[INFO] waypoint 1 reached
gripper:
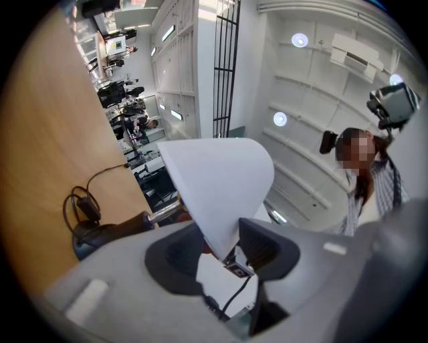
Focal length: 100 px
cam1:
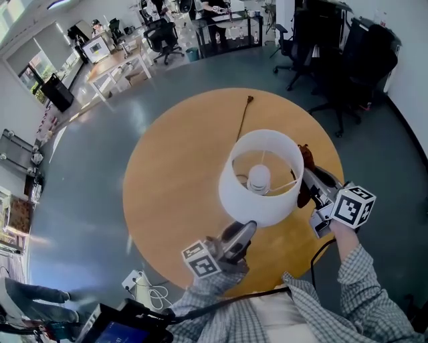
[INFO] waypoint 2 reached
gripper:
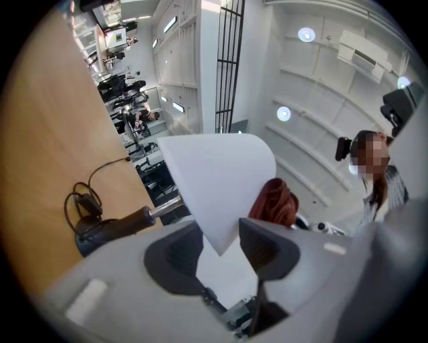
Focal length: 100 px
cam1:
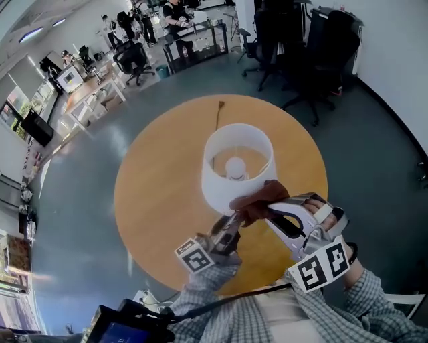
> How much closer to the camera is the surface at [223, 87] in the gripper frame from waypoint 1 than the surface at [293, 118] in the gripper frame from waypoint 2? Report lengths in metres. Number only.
1.05
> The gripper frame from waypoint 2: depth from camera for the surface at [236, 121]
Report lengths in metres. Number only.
3.67
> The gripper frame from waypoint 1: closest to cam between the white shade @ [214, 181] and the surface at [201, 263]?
white shade @ [214, 181]
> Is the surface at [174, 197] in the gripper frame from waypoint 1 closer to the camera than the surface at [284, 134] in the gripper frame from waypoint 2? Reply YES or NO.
YES
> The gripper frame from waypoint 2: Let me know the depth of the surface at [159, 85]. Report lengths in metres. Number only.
3.64
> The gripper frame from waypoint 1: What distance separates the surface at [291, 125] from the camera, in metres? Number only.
3.61
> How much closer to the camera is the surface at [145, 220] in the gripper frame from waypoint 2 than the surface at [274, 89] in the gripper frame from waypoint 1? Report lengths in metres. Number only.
3.18
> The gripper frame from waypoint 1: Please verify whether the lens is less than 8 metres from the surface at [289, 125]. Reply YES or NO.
YES
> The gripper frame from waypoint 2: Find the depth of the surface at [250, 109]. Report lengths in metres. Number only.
3.62
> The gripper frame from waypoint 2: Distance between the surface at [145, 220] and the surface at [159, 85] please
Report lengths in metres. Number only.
6.13
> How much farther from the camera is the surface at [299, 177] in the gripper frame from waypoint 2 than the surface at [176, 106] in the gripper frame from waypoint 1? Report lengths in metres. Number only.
0.73
